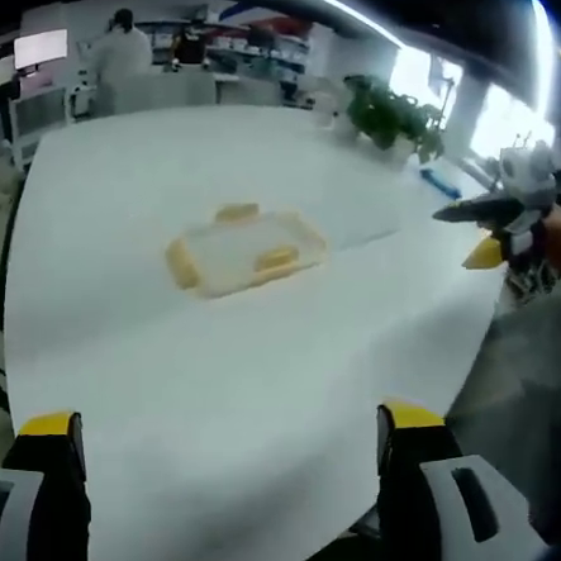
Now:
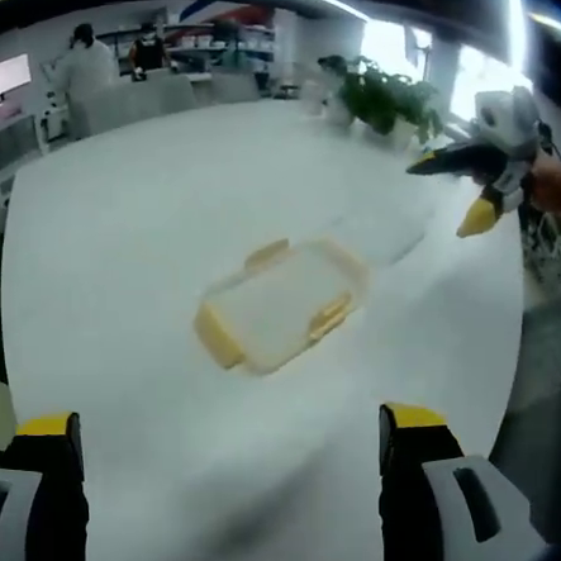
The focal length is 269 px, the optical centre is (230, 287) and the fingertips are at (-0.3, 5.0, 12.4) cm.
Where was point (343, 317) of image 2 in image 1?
[292, 270]
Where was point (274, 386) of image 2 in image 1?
[217, 308]
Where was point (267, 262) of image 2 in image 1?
[236, 222]
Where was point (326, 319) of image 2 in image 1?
[271, 263]
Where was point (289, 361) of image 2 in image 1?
[235, 292]
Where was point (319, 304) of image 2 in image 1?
[266, 249]
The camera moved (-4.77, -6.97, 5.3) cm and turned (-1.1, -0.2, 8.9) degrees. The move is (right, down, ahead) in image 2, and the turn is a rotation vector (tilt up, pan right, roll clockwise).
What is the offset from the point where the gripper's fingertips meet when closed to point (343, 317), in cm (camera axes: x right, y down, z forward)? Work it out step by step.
Same point in image 1: (292, 270)
Lens distortion: small
With the camera's turn undone = (292, 270) rotated by (1.1, 0.2, -8.9) degrees = (289, 255)
Parallax in y = 255 - 317 = -62 px
Pixels from centre = 255 - 287 = -32 px
Depth = (focal length × move down - pixels from centre × move ahead) / parallax = (269 × (-6.97) - (-32) × 5.3) / (-62) = (-1874.93 - (-169.6)) / (-62) = -1705.33 / (-62) = 27.5 cm
Right of the camera ≈ 12.4 cm
Down from the camera ≈ 3.2 cm
From the fingertips = (right, down, depth) - fingertips = (12.4, 3.2, 27.5) - (-0.3, 5.0, 12.4) = (12.7, -1.8, 15.1) cm
Between the fingers? no
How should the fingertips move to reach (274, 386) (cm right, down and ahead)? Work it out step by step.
Same point in image 1: (217, 308)
Lens distortion: too large to triangulate
Depth ≈ 22.5 cm
Right of the camera ≈ 3.9 cm
Down from the camera ≈ 8.8 cm
From the fingertips = (right, down, depth) - fingertips = (3.9, 8.8, 22.5) - (-0.3, 5.0, 12.4) = (4.2, 3.8, 10.1) cm
Between the fingers? no
